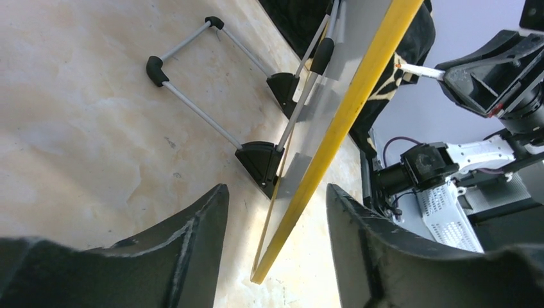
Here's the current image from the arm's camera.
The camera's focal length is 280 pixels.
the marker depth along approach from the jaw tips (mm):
187
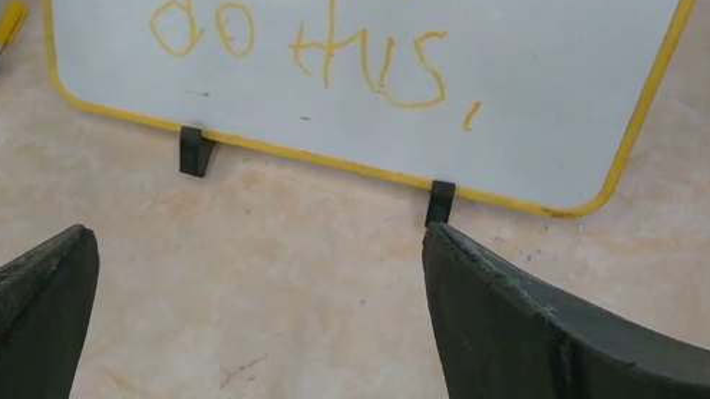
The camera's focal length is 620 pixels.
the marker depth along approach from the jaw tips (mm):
306
